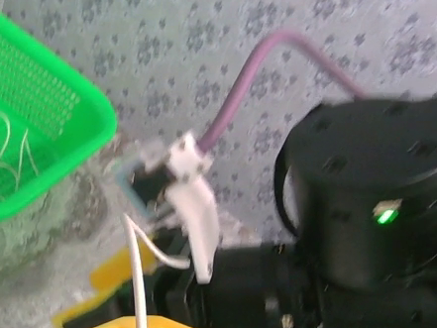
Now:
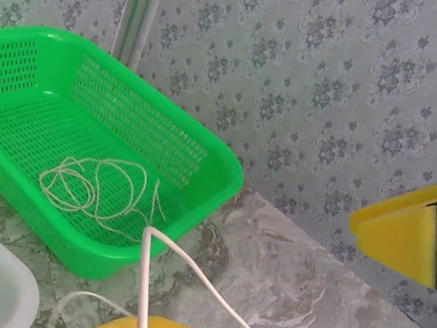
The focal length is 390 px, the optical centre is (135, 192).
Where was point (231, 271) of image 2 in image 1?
[110, 221]
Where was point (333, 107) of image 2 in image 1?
[206, 51]
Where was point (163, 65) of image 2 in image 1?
[33, 3]
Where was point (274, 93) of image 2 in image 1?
[150, 36]
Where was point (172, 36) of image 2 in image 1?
out of view
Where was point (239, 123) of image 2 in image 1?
[117, 68]
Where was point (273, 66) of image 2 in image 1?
[147, 6]
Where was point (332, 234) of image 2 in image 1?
[209, 178]
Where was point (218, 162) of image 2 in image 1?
[90, 108]
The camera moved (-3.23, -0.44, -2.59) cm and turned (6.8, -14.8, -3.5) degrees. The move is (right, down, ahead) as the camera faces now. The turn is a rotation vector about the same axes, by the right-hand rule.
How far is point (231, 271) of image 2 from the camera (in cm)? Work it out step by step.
In image 1: (110, 221)
Lens distortion: small
Without the rotation = (110, 221) rotated by (-6.8, 14.8, 3.5) degrees = (209, 271)
Disparity in x = 209 - 231 = -22 px
Pixels from centre = 209 - 135 = 74 px
Depth = (focal length · move right - pixels from centre · move ahead) / disparity = (390 · (-3.23) - 74 · (-2.59)) / (-22) = (-1259.7 - (-191.66)) / (-22) = -1068.04 / (-22) = 48.5 cm
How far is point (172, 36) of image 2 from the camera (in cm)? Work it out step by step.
In image 1: out of view, so can't triangulate
Estimated depth ≈ 70.4 cm
